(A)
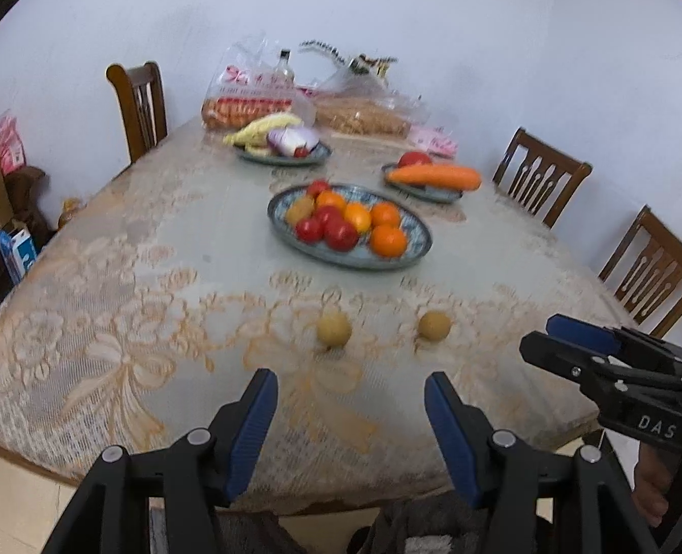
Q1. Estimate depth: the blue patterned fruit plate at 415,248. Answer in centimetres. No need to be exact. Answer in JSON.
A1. {"estimate_cm": 31}

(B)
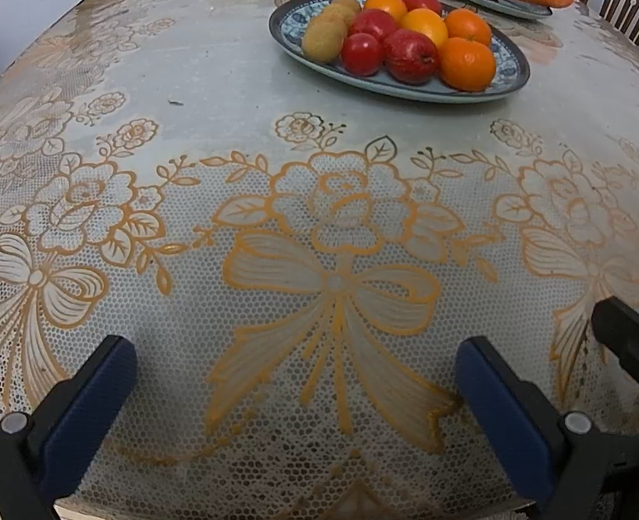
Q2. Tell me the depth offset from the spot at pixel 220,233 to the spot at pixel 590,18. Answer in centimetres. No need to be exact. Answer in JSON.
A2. {"estimate_cm": 26}

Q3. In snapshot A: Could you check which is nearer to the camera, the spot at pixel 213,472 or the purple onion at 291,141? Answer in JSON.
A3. {"estimate": "spot at pixel 213,472"}

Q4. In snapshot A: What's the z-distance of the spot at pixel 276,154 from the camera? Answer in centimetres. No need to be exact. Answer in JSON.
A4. {"estimate_cm": 47}

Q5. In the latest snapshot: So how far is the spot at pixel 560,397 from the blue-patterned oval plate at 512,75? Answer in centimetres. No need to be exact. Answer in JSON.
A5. {"estimate_cm": 19}

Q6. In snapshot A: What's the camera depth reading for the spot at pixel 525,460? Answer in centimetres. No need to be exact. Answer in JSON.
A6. {"estimate_cm": 6}

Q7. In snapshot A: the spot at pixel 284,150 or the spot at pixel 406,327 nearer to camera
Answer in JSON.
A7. {"estimate": "spot at pixel 406,327"}

